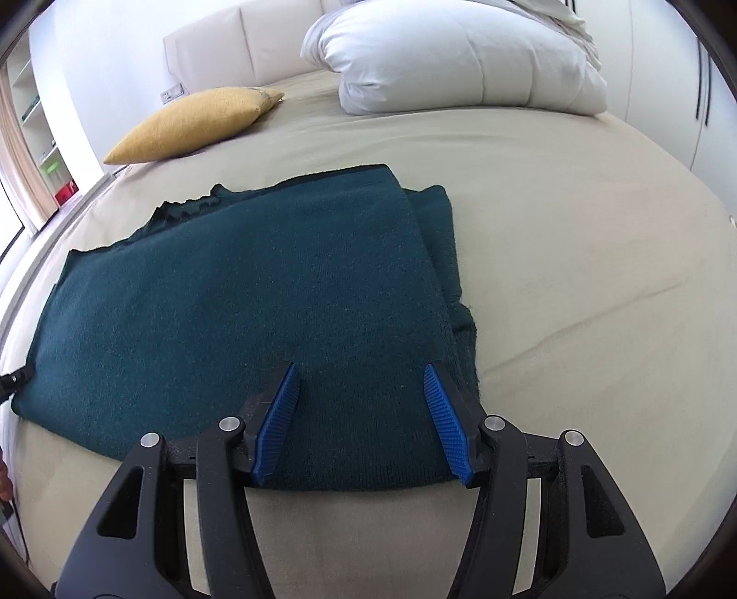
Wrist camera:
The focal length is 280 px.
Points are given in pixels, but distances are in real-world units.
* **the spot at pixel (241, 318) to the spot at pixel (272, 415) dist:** 8.0cm
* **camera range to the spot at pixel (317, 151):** 31.0cm
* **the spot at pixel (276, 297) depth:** 15.2cm
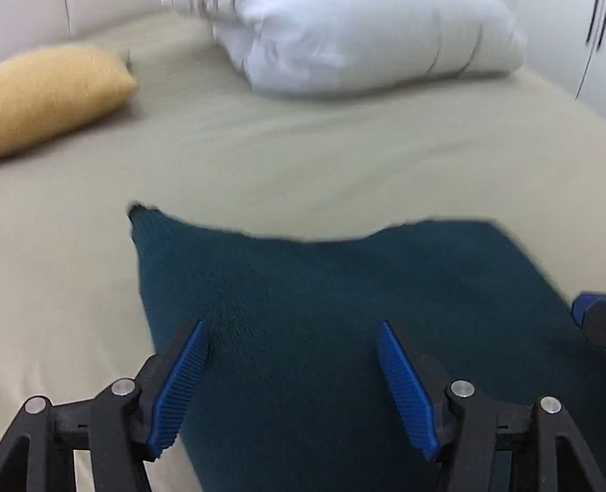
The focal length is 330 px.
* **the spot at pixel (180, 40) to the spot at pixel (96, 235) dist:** 71.1cm
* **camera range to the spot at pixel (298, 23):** 30.0cm
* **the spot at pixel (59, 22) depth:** 83.2cm
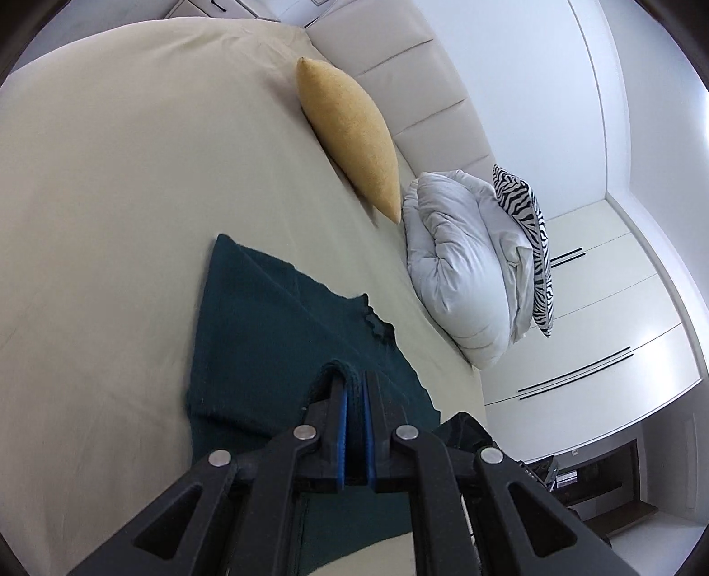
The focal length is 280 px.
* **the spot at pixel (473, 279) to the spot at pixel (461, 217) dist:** 19.5cm
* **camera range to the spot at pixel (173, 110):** 19.7cm
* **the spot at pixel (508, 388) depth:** 164.5cm
